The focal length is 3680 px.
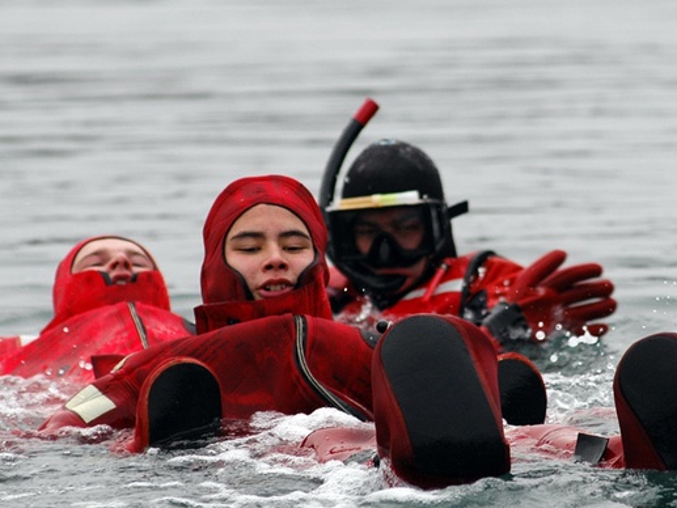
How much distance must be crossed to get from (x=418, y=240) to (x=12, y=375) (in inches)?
117

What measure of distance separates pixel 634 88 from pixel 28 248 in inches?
520

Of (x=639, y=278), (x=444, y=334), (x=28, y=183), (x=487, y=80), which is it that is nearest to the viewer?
(x=444, y=334)

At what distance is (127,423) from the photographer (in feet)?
43.3

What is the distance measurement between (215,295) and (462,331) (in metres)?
2.84

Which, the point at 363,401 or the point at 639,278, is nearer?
the point at 363,401

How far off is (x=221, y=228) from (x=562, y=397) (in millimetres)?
2473

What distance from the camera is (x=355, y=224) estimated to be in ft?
61.7

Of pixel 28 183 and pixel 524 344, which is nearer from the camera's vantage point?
pixel 524 344

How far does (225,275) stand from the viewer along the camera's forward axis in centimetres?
1369

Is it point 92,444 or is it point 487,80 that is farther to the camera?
point 487,80

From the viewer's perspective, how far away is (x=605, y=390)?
16027 mm

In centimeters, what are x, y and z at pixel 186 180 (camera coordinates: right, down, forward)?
(-117, -57, 2839)

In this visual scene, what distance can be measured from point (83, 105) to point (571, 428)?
78.8 feet

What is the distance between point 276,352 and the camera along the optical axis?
13200 mm

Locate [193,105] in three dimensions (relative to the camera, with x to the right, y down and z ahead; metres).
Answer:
(-1.39, -1.42, 35.33)

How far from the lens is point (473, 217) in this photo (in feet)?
84.8

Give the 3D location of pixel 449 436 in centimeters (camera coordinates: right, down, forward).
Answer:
(32, 53, 1057)

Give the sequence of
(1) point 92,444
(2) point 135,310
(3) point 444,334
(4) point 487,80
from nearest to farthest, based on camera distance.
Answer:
1. (3) point 444,334
2. (1) point 92,444
3. (2) point 135,310
4. (4) point 487,80

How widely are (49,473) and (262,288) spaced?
166 centimetres

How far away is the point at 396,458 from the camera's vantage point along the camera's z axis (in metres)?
10.7

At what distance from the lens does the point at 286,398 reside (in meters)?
13.2

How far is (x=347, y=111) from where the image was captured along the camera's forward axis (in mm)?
34344
